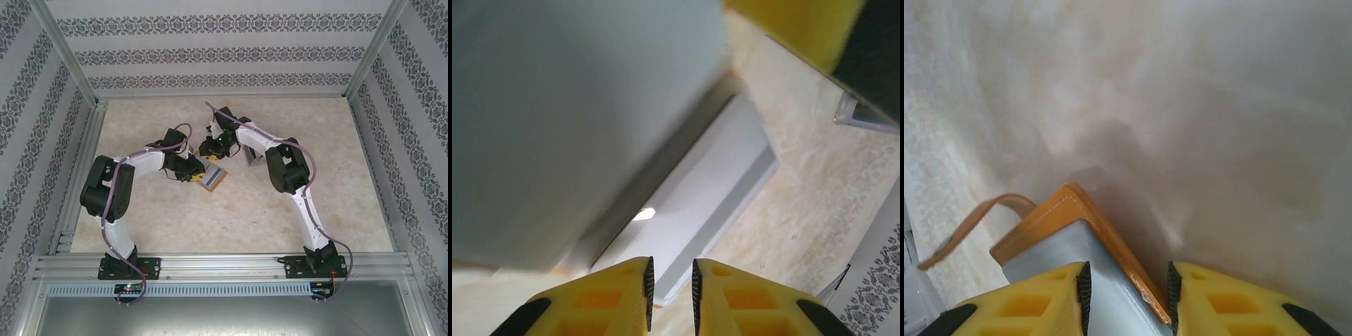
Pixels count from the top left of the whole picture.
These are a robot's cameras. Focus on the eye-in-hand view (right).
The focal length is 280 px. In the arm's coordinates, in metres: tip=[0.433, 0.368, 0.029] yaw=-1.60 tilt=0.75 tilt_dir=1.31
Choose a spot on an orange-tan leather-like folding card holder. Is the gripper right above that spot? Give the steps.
Orange-tan leather-like folding card holder: pixel (1044, 223)
Where the gripper would land: (1146, 262)
Error right in the image ~ -0.047 m
Error up in the image ~ 0.005 m
Image right, in the arm's axes = (cos(yaw), sin(yaw)) = (cos(-1.60), sin(-1.60)) = (-0.029, -1.000)
Image up, in the arm's axes = (-sin(yaw), cos(yaw)) = (1.000, -0.029)
Move = error right * image right + error up * image up = -0.047 * (-0.029, -1.000) + 0.005 * (1.000, -0.029) = (0.006, 0.047) m
New position = tip + move = (0.433, 0.368) + (0.006, 0.047) = (0.439, 0.415) m
Length of the move = sqrt(0.006**2 + 0.047**2) = 0.047 m
Lined up (within 0.02 m)? 0.047 >= 0.02, so no
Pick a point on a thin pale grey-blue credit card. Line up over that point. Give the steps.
Thin pale grey-blue credit card: pixel (1065, 255)
Where the gripper would land: (1146, 262)
Error right in the image ~ -0.034 m
Error up in the image ~ -0.007 m, after correcting for the viewing angle (in raw pixels, the point is above the landing spot)
Image right, in the arm's axes = (cos(yaw), sin(yaw)) = (cos(-1.60), sin(-1.60)) = (-0.029, -1.000)
Image up, in the arm's axes = (-sin(yaw), cos(yaw)) = (1.000, -0.029)
Move = error right * image right + error up * image up = -0.034 * (-0.029, -1.000) + (-0.007) * (1.000, -0.029) = (-0.006, 0.034) m
New position = tip + move = (0.433, 0.368) + (-0.006, 0.034) = (0.427, 0.402) m
Length of the move = sqrt((-0.006)**2 + 0.034**2) = 0.035 m
Lined up to begin with (within 0.02 m)? 0.035 >= 0.02, so no
